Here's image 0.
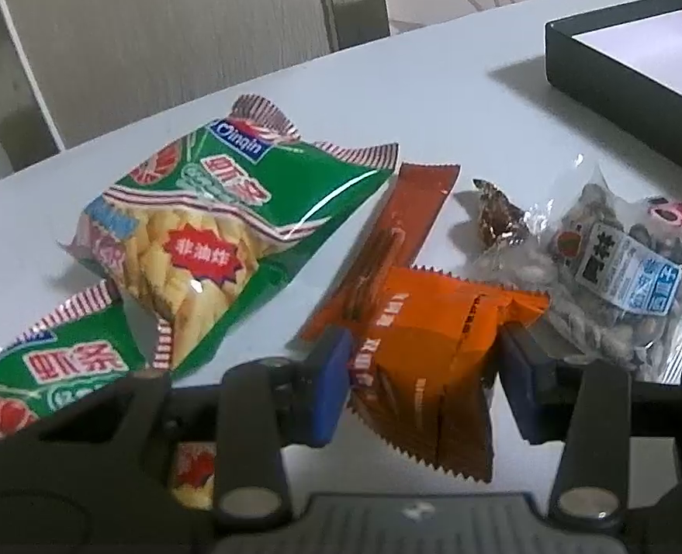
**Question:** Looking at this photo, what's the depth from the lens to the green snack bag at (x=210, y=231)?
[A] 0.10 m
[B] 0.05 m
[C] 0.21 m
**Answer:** C

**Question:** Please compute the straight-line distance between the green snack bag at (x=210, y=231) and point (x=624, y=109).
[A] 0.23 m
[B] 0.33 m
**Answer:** A

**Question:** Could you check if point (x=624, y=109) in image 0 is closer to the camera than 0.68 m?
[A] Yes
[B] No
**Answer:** A

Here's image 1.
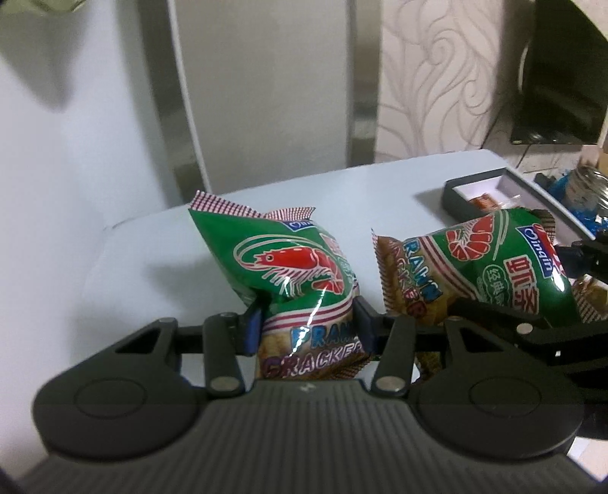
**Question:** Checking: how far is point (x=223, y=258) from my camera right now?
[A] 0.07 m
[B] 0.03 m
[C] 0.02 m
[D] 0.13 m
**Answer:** D

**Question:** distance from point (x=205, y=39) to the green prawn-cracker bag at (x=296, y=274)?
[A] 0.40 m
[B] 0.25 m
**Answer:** A

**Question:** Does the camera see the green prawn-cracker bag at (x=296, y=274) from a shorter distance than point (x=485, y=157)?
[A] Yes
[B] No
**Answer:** A

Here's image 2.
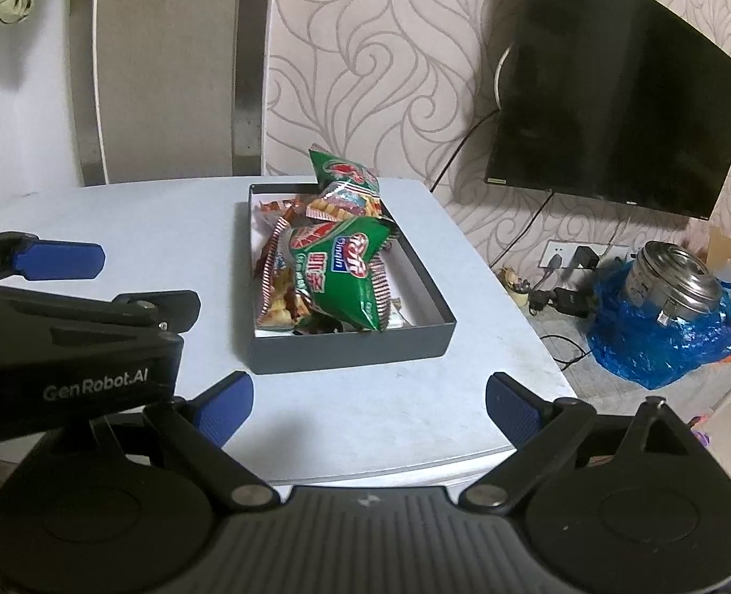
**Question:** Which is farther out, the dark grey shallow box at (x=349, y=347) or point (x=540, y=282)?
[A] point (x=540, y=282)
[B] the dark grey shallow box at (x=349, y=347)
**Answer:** A

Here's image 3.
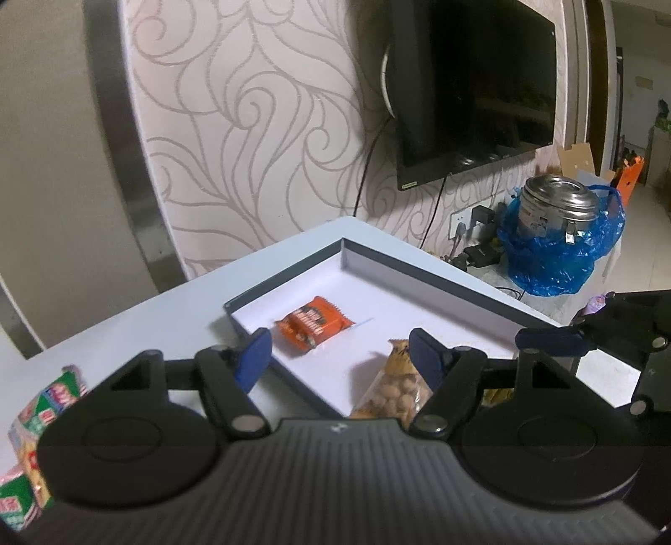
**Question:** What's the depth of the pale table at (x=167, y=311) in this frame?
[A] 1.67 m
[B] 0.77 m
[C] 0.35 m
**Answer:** C

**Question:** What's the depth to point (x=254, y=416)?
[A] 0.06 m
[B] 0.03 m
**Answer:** A

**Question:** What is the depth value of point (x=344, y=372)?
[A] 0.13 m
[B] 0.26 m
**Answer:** B

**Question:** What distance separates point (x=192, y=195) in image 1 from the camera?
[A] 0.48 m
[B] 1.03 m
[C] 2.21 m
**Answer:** A

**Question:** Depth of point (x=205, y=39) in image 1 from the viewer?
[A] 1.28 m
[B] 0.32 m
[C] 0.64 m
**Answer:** B

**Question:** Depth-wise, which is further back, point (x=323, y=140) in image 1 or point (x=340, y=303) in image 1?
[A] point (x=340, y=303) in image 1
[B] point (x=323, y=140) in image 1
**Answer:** B

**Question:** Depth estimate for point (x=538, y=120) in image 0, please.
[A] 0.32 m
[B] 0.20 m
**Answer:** A

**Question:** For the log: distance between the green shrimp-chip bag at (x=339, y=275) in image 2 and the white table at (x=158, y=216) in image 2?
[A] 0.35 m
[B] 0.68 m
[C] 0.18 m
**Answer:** A

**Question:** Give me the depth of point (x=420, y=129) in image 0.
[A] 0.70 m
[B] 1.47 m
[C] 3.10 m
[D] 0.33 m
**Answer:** D

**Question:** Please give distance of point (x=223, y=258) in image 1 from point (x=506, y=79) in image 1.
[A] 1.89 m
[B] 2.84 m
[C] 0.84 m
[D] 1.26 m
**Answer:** C

